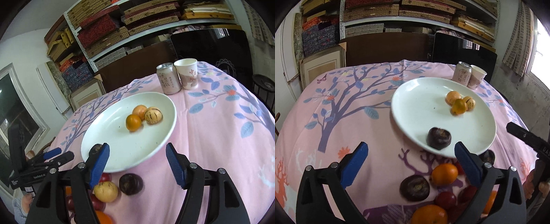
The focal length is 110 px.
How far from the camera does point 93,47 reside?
0.92m

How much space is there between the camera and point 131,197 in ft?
0.45

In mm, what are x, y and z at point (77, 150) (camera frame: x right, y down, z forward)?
(-203, 109, 299)

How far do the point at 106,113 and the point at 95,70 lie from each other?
1047 mm

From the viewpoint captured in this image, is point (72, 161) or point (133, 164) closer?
point (133, 164)

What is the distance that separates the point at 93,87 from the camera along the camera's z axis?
117.5 cm

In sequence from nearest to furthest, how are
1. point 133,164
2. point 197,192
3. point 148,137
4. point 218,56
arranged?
point 197,192 < point 133,164 < point 148,137 < point 218,56

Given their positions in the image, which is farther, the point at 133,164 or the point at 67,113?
the point at 67,113

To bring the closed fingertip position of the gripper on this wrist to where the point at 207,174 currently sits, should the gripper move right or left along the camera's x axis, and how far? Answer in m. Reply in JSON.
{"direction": "right", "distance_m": 0.057}

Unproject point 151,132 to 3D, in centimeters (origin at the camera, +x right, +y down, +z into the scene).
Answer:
(2.9, 3.3, 22.6)

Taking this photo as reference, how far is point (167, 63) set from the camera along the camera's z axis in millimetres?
297

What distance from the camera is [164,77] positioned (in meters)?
0.29

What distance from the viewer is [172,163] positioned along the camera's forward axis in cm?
9.3

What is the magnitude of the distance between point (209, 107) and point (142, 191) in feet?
0.71

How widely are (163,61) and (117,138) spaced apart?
95.6 cm

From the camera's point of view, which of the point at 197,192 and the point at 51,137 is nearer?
the point at 197,192

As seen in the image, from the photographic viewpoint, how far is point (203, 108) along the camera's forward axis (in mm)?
209

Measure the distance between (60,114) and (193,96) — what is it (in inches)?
62.05

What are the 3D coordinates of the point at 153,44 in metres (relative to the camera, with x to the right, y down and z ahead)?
(0.151, -0.712, 0.851)

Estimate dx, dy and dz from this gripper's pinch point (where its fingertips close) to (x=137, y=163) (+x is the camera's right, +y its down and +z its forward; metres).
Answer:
(-0.002, 0.031, 0.019)

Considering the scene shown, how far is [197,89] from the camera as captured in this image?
0.892ft

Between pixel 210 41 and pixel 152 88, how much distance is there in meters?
0.88

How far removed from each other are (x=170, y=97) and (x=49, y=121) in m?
1.47

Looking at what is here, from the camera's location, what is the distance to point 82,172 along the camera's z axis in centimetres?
6.4

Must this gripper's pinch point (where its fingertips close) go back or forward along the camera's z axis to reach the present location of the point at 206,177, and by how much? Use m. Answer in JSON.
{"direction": "back", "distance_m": 0.067}

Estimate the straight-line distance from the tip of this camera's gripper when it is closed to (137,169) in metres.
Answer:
0.08

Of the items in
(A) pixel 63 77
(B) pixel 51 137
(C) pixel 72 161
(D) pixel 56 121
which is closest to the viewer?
(C) pixel 72 161
